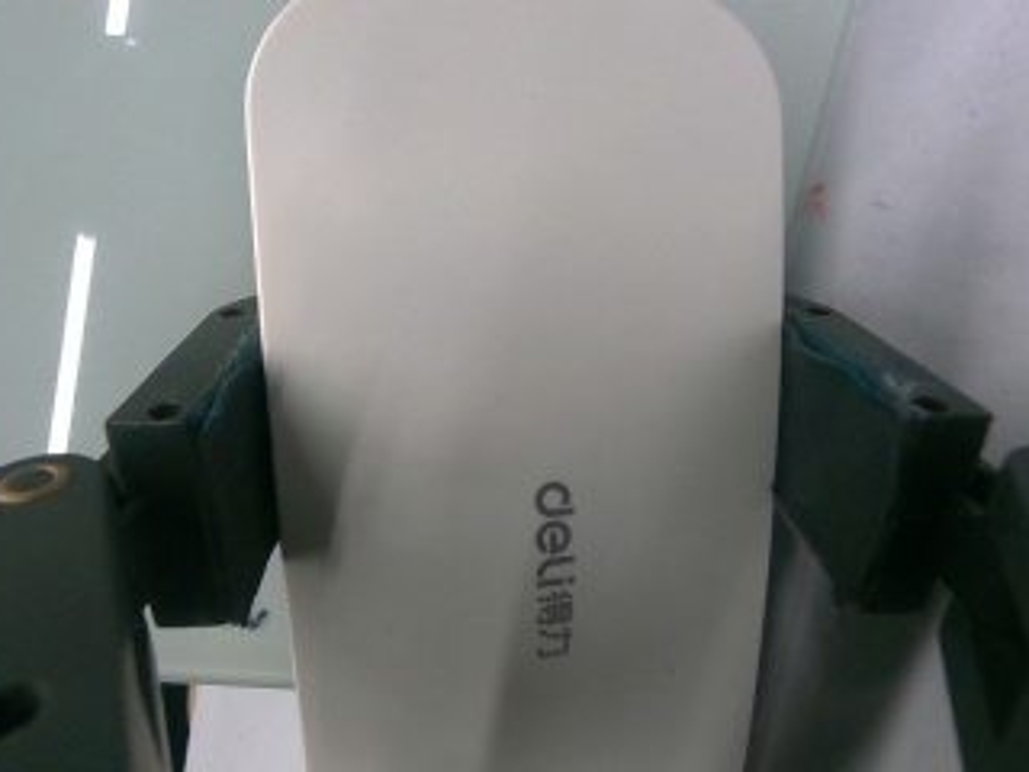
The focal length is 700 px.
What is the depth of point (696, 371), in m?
0.092
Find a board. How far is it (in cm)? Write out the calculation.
Pixel: (519, 149)
Edge pixels: (271, 386), (776, 386)
Size in the image = 776 - 271 = 505 px
Actual size ≈ 6.6 cm
Depth = focal length · actual size / size in the image = 700 · 6.6 / 505 = 9.1 cm
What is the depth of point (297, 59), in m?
0.083
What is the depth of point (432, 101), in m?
0.084
